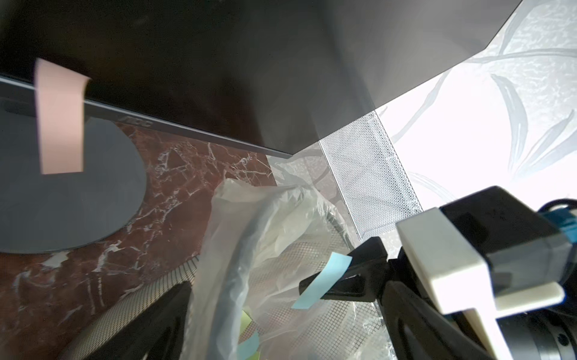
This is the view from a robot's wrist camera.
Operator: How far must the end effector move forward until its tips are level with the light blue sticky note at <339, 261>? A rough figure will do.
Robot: 5 centimeters or so.
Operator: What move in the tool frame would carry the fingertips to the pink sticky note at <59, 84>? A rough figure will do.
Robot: In the end effector's own frame, reaching the pink sticky note at <59, 84> takes a move of 13 centimeters to the left, 8 centimeters up and 7 centimeters forward.
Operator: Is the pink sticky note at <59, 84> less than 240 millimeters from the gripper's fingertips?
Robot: yes
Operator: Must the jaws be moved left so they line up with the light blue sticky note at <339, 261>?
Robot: no
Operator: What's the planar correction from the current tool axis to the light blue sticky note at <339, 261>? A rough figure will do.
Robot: Shift 4 centimeters to the right and 4 centimeters down.
